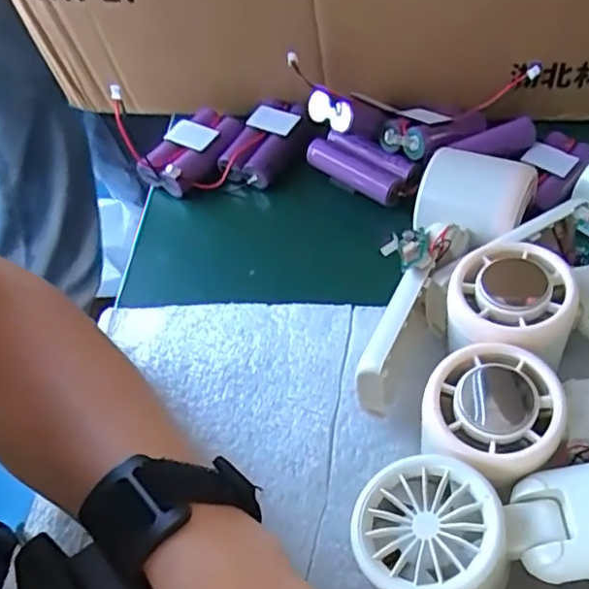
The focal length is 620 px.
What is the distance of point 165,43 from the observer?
43.6 centimetres

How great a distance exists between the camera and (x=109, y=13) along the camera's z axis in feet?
1.400

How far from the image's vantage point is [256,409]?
0.307 metres

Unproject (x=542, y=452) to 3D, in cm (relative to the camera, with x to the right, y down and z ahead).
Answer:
(9.5, 6.1, 22.0)

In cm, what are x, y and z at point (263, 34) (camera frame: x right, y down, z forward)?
(-1.3, -15.0, 41.4)

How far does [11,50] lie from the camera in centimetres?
68.4

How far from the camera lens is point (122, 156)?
100.9 cm

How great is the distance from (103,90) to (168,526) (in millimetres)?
354

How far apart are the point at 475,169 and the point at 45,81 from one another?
512mm

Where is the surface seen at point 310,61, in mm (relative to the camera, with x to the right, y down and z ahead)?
(15, -139, 420)

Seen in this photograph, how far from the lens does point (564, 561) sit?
19.6cm

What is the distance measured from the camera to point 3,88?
0.698 m

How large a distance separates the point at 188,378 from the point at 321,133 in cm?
18.6

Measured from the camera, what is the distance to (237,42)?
1.385 feet

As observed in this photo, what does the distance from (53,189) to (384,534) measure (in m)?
0.662

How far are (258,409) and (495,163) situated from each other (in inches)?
7.21

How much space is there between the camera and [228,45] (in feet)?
1.393
